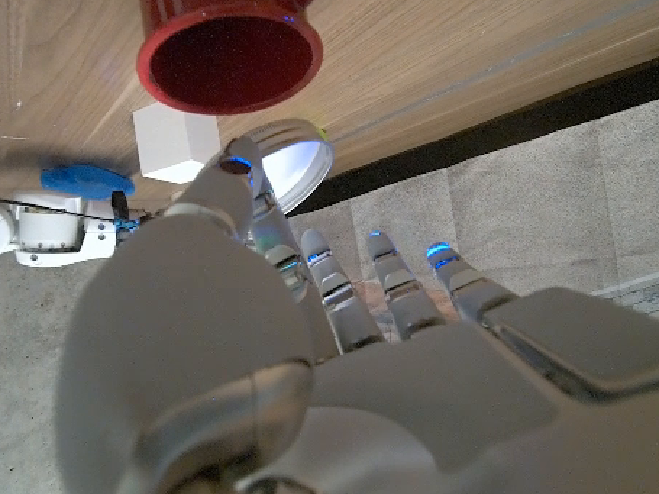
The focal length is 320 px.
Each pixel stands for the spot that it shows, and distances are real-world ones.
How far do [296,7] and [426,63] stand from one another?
28.2cm

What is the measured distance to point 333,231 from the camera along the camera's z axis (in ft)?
2.841

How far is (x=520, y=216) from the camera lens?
624 mm

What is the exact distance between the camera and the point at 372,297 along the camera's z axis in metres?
0.813

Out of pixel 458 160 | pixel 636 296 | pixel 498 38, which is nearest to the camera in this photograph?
pixel 498 38

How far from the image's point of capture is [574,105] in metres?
0.599

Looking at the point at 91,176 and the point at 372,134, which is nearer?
the point at 91,176

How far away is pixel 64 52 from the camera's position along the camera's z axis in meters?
0.228

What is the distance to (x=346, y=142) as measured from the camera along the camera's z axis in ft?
2.003

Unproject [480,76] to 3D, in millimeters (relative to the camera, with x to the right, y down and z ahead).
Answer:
(186, -198, 448)

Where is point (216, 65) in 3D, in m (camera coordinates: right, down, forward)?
(-0.071, -0.103, 0.197)

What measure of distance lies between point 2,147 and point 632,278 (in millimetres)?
875

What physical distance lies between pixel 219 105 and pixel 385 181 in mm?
643

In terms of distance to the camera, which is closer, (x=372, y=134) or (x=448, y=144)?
(x=372, y=134)

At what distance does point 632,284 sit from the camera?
549mm

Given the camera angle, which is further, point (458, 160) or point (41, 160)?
point (458, 160)

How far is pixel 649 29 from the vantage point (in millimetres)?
429

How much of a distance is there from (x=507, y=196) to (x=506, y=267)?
0.119m

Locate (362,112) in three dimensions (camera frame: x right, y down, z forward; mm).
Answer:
(44, -178, 483)

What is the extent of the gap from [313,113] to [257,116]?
7.9 cm

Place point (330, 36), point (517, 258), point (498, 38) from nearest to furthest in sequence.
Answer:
point (330, 36) < point (498, 38) < point (517, 258)

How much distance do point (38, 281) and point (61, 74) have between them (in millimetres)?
712

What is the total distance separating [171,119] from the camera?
1.040 feet
